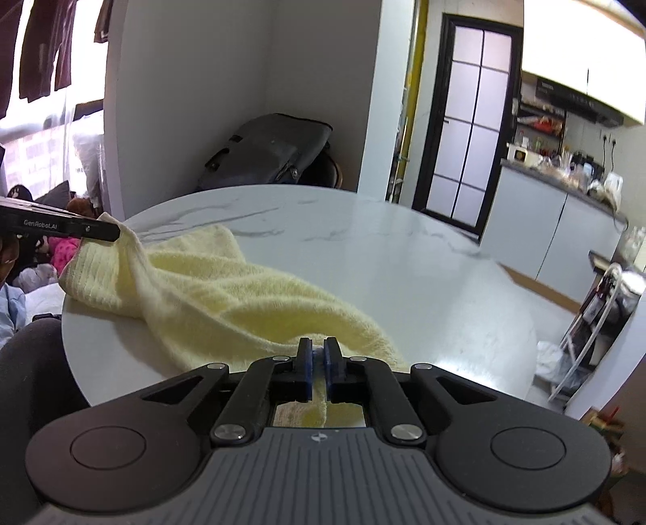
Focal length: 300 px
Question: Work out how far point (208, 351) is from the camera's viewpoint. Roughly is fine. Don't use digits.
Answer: Seventeen centimetres

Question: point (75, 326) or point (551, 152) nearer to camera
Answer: Point (75, 326)

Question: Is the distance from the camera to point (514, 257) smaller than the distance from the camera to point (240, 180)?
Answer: No

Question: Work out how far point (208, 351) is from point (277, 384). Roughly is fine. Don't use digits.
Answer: Ten centimetres

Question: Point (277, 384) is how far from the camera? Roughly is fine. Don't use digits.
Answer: Nine centimetres

